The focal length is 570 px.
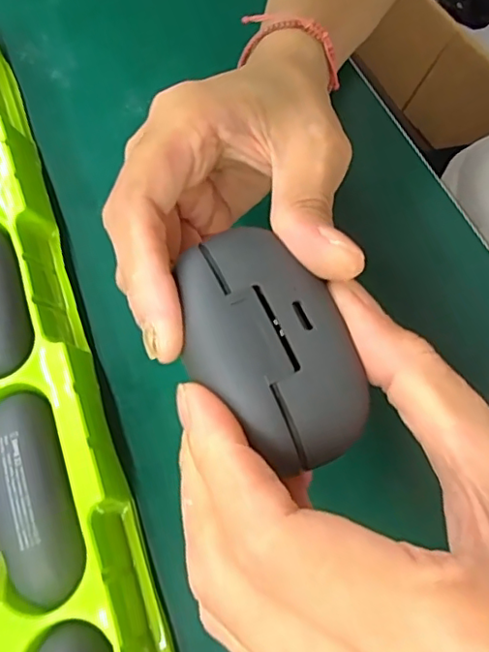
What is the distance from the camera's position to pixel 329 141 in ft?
0.597

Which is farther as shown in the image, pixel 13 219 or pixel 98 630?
pixel 13 219

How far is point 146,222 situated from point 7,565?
0.123 metres

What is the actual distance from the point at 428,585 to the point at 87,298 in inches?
7.13

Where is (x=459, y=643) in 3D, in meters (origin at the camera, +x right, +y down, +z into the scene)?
(0.035, 0.052, 0.112)

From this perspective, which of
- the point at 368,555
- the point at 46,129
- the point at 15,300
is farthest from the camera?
the point at 46,129

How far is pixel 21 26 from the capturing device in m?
0.307

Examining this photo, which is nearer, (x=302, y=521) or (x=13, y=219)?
(x=302, y=521)

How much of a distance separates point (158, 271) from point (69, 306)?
0.101 metres

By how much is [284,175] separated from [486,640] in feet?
0.413

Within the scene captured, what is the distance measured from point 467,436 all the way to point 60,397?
5.26 inches

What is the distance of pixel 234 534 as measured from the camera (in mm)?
130

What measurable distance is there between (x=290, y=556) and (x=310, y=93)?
151 mm

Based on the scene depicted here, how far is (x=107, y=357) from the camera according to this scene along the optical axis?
0.804 ft

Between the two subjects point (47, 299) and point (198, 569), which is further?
point (47, 299)

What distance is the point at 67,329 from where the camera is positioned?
0.777ft

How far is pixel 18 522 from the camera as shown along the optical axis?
18.8cm

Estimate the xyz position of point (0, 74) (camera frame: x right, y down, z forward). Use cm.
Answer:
(-13.4, -13.8, 28.4)

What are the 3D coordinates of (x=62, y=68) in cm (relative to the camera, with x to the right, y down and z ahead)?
(-10.5, -14.8, 30.1)

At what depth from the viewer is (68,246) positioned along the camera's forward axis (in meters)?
0.261

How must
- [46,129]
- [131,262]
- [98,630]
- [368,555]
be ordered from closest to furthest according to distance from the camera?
[368,555] → [131,262] → [98,630] → [46,129]

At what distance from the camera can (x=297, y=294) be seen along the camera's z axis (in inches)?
6.37

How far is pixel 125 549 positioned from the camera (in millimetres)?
216
